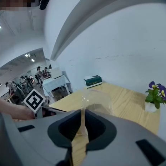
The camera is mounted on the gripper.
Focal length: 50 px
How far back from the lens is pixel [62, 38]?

76.5 centimeters

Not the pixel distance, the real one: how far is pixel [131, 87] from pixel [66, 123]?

48.6 centimeters

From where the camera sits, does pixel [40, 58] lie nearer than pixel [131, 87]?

no

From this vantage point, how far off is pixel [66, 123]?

6.3 centimeters

